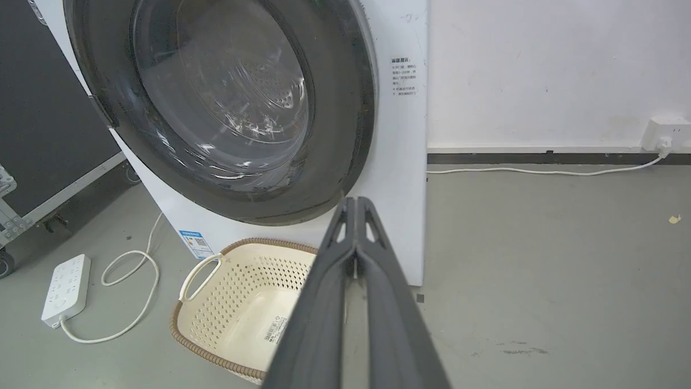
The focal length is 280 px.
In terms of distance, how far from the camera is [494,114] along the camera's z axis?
0.846 metres

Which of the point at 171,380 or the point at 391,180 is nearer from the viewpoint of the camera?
the point at 391,180

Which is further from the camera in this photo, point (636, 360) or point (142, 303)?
point (142, 303)

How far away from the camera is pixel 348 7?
0.889ft

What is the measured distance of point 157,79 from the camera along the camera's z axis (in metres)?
0.457

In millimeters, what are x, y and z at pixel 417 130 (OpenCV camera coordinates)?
(99, -88, 379)

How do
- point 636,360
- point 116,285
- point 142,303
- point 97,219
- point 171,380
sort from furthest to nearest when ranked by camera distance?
point 97,219 → point 116,285 → point 142,303 → point 171,380 → point 636,360

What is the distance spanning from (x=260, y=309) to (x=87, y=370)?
397mm

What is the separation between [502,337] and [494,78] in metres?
0.678

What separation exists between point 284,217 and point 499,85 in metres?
0.730

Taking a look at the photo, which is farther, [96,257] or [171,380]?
[96,257]

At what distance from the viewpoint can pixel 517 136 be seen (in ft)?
2.851

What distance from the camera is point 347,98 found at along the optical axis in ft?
1.087

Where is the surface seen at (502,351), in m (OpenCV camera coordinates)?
(0.292, 0.291, 0.506)

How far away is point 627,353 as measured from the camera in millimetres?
459

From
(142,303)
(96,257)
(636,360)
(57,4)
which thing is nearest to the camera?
(57,4)

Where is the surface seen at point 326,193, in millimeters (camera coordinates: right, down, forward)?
(-30, -1, 424)

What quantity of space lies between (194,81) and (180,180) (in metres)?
0.185

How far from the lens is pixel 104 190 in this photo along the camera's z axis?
1236 mm

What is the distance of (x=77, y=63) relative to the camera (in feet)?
1.388

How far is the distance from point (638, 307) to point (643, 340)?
73 millimetres

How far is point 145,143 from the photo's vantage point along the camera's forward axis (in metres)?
0.492

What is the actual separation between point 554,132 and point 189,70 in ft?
3.214
